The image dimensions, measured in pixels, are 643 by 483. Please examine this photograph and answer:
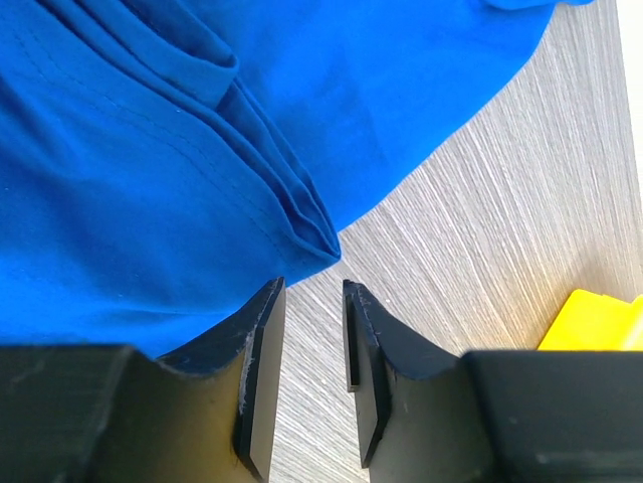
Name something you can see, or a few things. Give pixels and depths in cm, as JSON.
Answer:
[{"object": "shirt", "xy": [121, 181], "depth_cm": 13.2}]

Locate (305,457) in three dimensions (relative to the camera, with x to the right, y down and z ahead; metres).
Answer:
(-0.011, 0.141, 0.255)

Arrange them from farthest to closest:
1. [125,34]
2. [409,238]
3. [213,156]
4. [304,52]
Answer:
1. [409,238]
2. [304,52]
3. [213,156]
4. [125,34]

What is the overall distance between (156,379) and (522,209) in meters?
0.30

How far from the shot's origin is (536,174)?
0.29 m

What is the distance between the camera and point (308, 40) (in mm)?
161

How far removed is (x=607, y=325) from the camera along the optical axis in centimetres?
31.9

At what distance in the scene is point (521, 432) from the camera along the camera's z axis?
0.03 metres

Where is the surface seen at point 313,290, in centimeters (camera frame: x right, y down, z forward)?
(-0.5, 2.7, 21.9)

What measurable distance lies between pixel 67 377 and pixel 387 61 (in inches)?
7.17

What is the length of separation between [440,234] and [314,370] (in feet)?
0.38

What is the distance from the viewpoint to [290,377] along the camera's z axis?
0.753ft

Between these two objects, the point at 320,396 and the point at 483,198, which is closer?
the point at 320,396

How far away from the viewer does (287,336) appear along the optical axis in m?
0.22

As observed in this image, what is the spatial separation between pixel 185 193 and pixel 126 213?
21 mm

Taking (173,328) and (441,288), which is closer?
(173,328)

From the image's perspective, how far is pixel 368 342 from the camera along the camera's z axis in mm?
90

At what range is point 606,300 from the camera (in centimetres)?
33.5
